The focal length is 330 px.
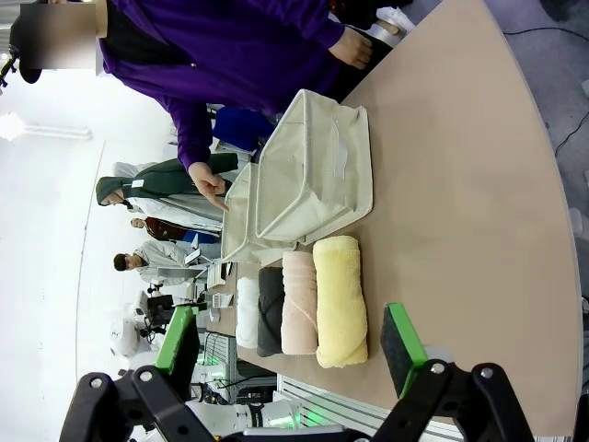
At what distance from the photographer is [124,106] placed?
456.2 centimetres

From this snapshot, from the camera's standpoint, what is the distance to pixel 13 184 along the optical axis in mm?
3992

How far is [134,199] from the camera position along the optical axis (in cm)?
206.6

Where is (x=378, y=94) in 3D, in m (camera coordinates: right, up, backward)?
(0.154, 0.247, -0.569)

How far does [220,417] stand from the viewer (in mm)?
908

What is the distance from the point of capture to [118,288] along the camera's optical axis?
432.6cm

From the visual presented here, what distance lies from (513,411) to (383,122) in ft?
1.781

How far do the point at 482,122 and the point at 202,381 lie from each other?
87.77 inches

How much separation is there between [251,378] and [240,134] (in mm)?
2267

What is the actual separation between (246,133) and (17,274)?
3999mm

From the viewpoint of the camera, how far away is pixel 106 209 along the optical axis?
4683mm

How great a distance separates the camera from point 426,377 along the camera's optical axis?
90 millimetres

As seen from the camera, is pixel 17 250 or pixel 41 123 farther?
pixel 41 123

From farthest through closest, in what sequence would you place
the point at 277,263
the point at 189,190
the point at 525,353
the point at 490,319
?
the point at 189,190
the point at 277,263
the point at 490,319
the point at 525,353

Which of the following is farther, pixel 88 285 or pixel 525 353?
pixel 88 285

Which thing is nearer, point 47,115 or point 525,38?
point 525,38

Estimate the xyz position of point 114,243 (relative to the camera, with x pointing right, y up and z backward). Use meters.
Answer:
(-2.762, -0.244, -4.554)

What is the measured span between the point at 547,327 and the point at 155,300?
93.8cm

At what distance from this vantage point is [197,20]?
54.4 cm

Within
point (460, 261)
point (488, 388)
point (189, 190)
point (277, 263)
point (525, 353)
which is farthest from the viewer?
point (189, 190)

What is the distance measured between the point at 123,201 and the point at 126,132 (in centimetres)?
365.3

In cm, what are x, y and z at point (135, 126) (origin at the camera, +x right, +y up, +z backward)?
(-270.4, 170.8, -500.1)

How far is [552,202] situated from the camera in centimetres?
26.3
